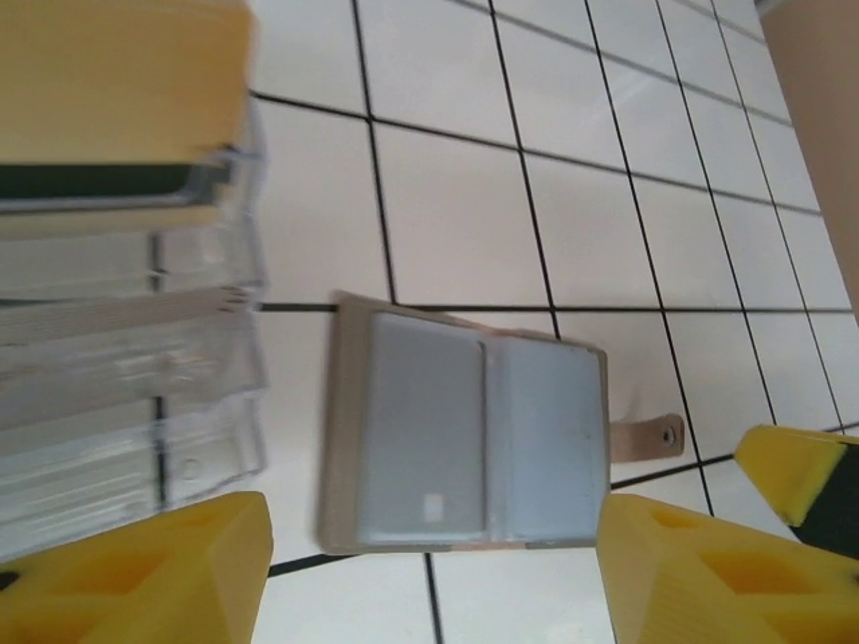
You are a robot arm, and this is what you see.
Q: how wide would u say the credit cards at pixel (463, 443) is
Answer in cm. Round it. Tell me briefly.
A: The real-world width of the credit cards at pixel (463, 443) is close to 10 cm.
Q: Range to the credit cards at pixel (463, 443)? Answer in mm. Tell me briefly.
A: From the viewpoint of this photo, the credit cards at pixel (463, 443) is 233 mm away.
